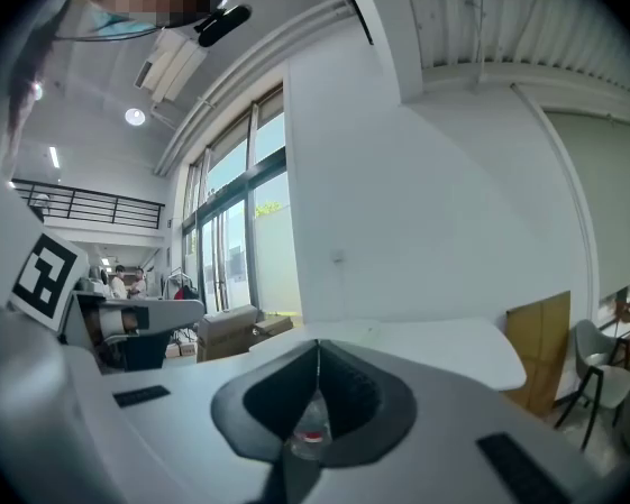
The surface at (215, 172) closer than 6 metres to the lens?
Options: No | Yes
Yes

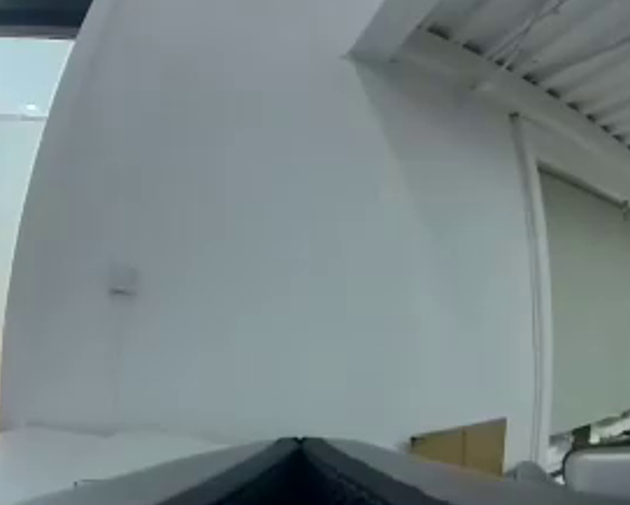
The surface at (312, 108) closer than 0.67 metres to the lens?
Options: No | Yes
No

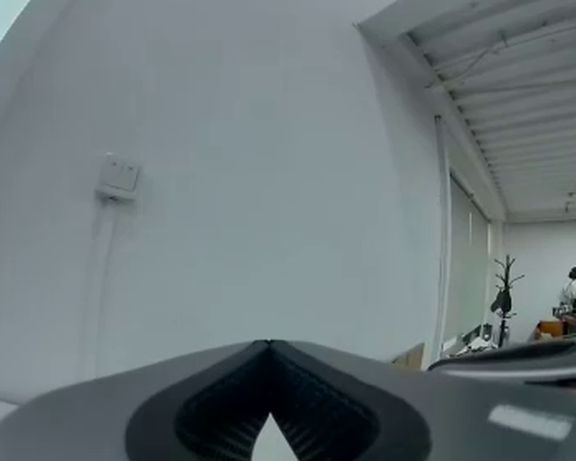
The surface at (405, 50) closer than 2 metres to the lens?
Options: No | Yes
Yes

